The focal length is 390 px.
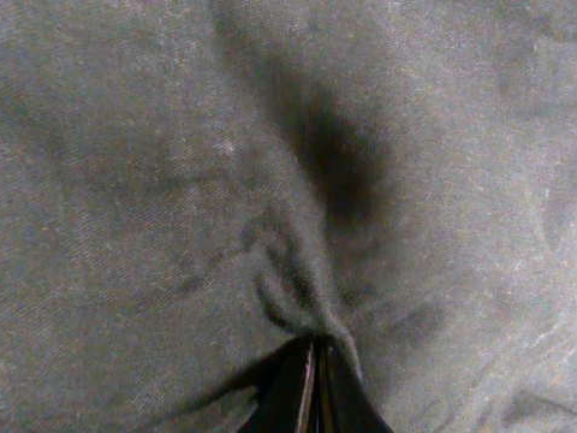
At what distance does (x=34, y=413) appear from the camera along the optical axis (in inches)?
2.85

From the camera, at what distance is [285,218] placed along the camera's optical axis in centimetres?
9.3

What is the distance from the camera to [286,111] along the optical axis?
9.0 centimetres

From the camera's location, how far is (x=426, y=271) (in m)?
0.11

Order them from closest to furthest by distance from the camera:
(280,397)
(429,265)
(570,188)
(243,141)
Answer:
1. (280,397)
2. (243,141)
3. (429,265)
4. (570,188)

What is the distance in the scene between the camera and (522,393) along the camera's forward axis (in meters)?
0.15

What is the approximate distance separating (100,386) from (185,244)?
1.23 inches

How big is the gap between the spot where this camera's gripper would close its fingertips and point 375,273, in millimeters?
27

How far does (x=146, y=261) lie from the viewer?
0.262 feet

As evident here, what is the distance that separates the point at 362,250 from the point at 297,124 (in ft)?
0.12

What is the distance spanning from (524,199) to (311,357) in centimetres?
9.7

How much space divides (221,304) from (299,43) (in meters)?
0.06

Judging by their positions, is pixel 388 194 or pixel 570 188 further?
pixel 570 188

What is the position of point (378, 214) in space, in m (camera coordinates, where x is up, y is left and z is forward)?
(0.000, -0.024, 0.102)

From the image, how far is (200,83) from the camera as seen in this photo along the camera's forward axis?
80 mm

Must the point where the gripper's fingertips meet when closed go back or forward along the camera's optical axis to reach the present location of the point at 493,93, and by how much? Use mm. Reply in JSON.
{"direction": "forward", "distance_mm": 21}

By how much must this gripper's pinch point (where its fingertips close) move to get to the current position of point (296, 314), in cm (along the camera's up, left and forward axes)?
(1.0, 0.5, 0.1)

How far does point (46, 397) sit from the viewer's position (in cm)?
7.3

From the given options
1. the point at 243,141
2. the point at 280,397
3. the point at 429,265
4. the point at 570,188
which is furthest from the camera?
the point at 570,188

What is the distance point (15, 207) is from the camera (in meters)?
0.07

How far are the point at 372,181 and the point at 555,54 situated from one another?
0.09 m

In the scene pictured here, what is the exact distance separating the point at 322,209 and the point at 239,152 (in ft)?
0.09

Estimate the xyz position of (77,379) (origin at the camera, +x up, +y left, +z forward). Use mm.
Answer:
(-30, 39, 75)

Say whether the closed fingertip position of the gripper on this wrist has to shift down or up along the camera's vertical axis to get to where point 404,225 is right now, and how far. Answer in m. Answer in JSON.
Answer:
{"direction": "up", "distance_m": 0.031}

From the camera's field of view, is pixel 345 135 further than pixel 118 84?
Yes

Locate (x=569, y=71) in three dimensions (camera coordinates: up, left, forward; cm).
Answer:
(5.2, -10.0, 13.0)

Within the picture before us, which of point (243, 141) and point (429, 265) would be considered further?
point (429, 265)
